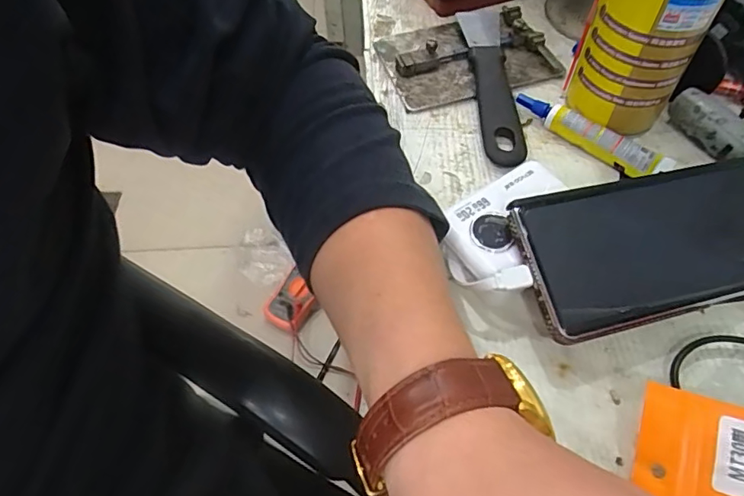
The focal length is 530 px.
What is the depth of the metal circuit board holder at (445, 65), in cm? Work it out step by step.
Opposite edges: (390, 78), (545, 38)
Actual size ≈ 12.3 cm
Size in pixels = √((545 − 390)² + (78 − 38)²) = 160 px
Distance from the camera = focal length × actual size ÷ size in pixels = 530 × 12.3 ÷ 160 = 40.7 cm
